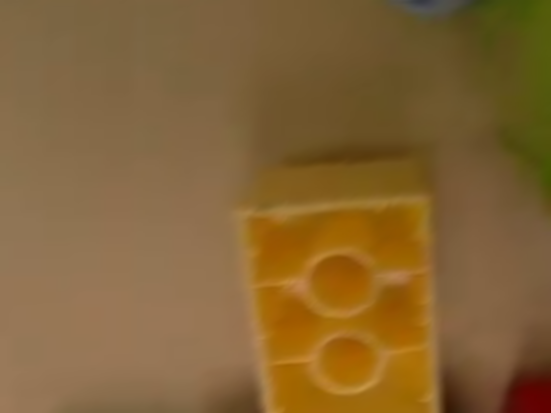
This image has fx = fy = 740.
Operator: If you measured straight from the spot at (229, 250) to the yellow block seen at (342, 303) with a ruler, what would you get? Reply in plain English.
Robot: It comes to 3.1 cm.
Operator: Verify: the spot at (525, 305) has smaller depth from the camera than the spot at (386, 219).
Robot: No
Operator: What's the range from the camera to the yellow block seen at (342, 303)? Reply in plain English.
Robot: It's about 13.1 cm away.
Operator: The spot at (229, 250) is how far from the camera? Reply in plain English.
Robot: About 15.2 cm.
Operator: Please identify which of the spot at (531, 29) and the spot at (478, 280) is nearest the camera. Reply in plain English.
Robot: That would be the spot at (531, 29).
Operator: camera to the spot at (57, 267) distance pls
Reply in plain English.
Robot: That's 15.6 cm.
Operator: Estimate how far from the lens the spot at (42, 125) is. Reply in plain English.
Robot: I'd estimate 14.6 cm.
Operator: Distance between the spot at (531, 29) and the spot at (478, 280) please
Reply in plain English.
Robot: Estimated: 7.7 cm.
